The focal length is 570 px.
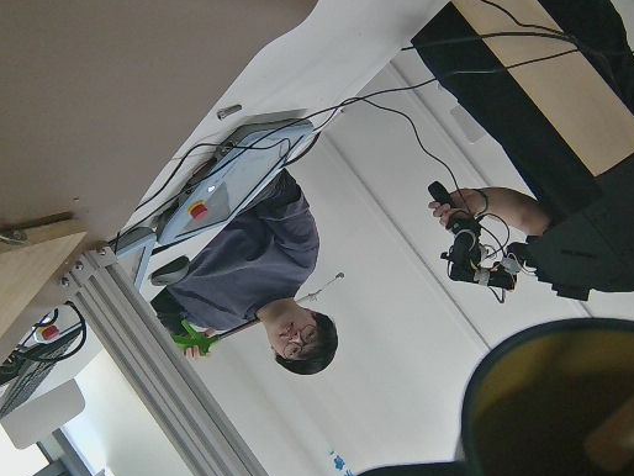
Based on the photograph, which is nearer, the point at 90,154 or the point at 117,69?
the point at 117,69

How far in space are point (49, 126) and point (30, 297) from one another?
9.98 inches

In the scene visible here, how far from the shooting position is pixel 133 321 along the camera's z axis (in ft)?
1.866

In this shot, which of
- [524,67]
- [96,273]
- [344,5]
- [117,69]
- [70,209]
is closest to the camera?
[117,69]

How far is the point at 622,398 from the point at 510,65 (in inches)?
34.24

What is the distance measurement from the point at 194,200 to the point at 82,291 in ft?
1.243

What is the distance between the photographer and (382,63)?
109.0cm

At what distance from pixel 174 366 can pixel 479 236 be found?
76.8 centimetres

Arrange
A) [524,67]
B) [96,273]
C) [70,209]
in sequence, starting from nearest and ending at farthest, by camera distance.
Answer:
[70,209]
[96,273]
[524,67]

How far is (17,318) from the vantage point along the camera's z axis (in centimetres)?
61.4

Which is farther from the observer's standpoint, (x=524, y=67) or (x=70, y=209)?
(x=524, y=67)

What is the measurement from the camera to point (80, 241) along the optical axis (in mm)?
545

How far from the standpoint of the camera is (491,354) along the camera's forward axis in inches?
5.86

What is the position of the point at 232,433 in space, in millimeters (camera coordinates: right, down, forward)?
(-83, 192, 557)

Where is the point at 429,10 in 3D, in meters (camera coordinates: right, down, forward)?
(0.193, -0.389, 1.000)

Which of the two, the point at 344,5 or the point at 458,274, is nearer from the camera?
the point at 344,5

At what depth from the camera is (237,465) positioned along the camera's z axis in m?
0.548

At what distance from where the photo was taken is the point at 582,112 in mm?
906

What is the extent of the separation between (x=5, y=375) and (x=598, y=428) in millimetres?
1076

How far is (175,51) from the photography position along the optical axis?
1.246ft

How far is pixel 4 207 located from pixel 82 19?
0.576ft

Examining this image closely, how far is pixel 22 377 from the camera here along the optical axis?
1223 mm

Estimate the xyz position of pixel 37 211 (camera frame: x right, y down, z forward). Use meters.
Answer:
(-0.218, -0.021, 0.444)
